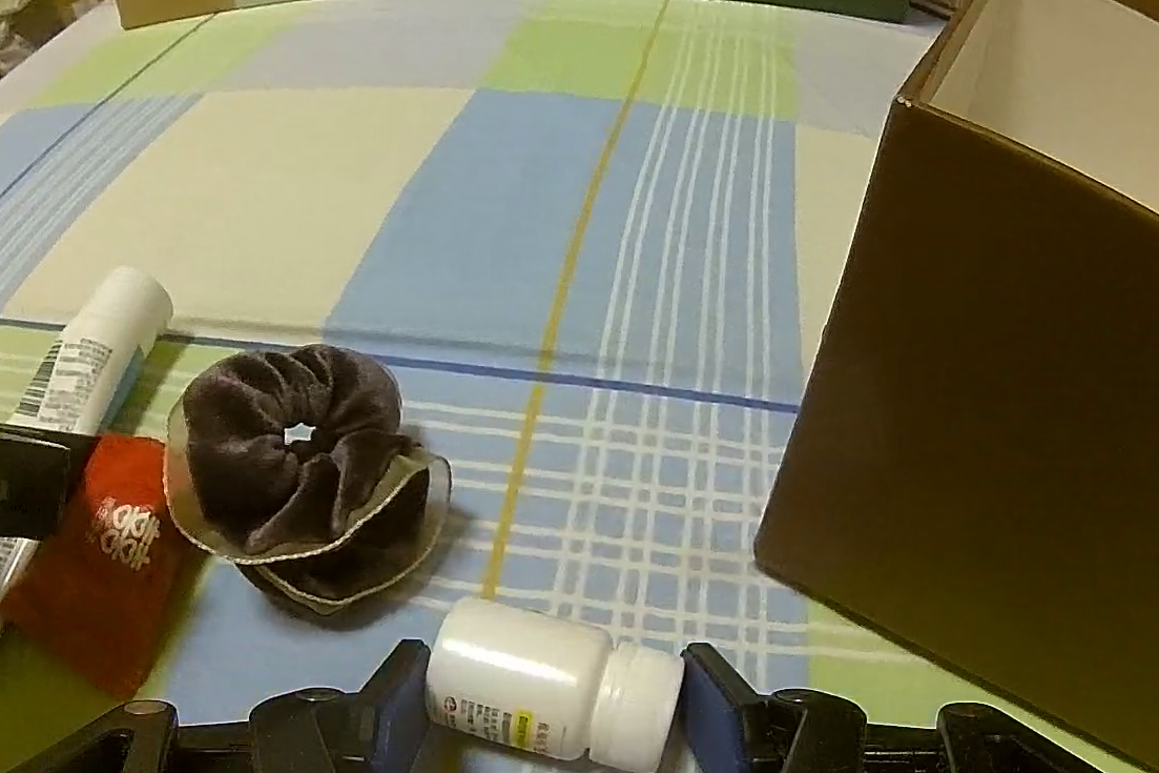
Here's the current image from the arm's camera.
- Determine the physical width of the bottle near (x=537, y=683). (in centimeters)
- The true width of the bottle near (x=537, y=683) is 2.3 cm.
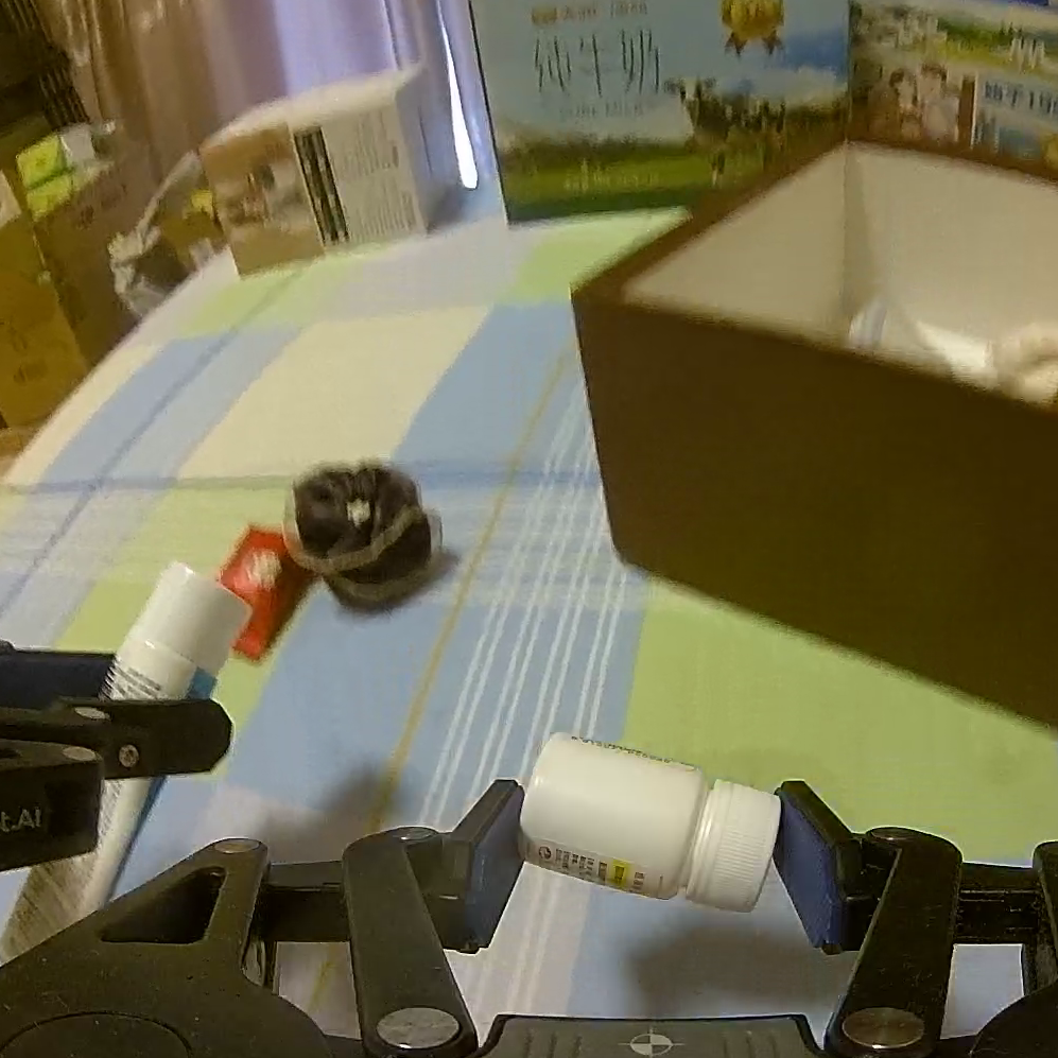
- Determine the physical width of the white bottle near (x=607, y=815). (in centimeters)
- The true width of the white bottle near (x=607, y=815) is 2.3 cm.
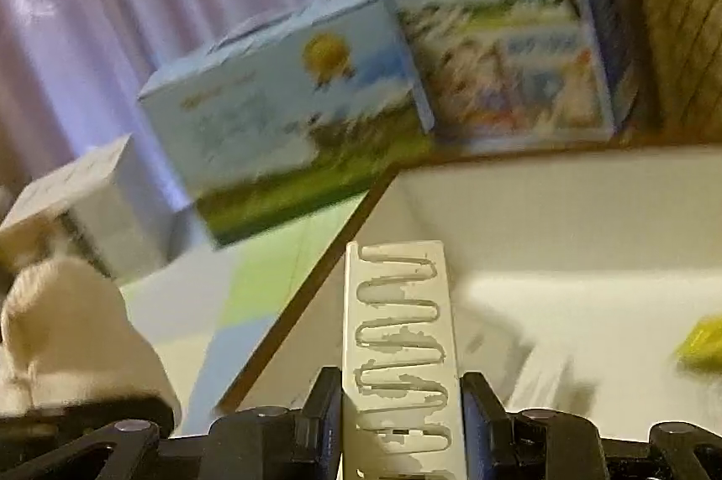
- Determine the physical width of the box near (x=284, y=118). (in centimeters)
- The true width of the box near (x=284, y=118) is 27.4 cm.
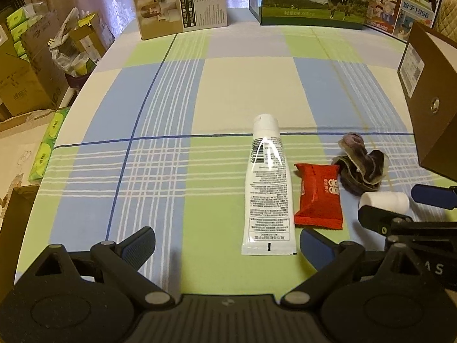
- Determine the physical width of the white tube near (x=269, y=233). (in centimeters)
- The true width of the white tube near (x=269, y=233) is 4.1 cm.
